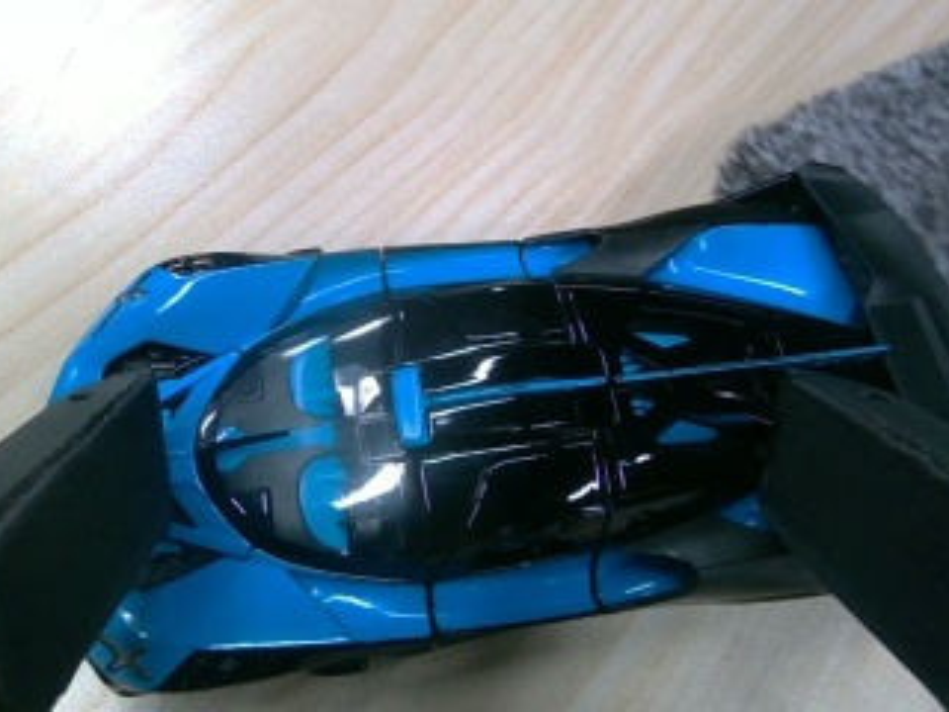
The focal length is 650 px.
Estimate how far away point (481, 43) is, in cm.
16.5
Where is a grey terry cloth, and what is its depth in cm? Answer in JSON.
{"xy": [920, 126], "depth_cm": 16.0}
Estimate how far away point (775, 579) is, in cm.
9.1
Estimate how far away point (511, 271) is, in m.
0.11
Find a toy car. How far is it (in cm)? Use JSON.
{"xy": [467, 416], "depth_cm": 9.5}
